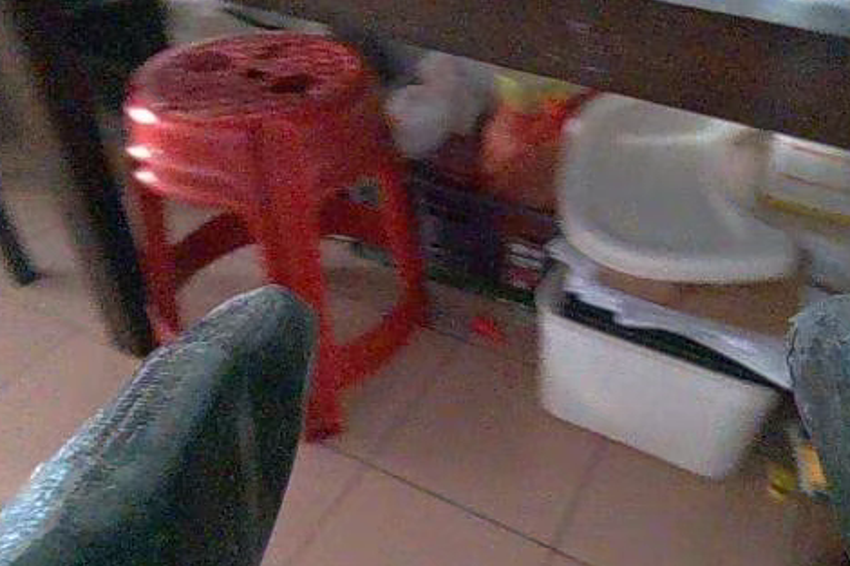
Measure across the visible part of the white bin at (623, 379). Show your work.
Physical span: about 30.7 cm
Edge pixels: (540, 331), (746, 450)
Span in pixels = sqrt((746 - 540)^2 + (450 - 331)^2) = 238 px
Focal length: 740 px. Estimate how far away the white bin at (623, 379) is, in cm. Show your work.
Distance from the camera = focal length * physical span / span in pixels = 740 * 30.7 / 238 = 95.5 cm
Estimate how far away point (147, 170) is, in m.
0.84
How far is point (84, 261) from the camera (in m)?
1.03
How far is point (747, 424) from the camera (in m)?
0.91
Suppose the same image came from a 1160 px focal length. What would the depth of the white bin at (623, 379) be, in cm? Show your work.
Distance from the camera = focal length * physical span / span in pixels = 1160 * 30.7 / 238 = 149.6 cm
